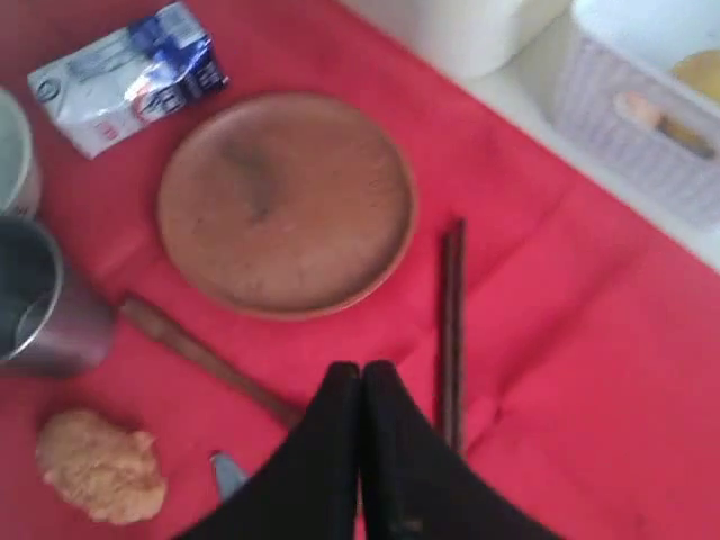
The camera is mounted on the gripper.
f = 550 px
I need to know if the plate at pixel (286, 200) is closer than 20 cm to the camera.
Nope
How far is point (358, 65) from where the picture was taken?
Approximately 36.7 cm
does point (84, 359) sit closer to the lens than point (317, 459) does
Nope
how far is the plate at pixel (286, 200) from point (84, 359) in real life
Approximately 13.5 cm
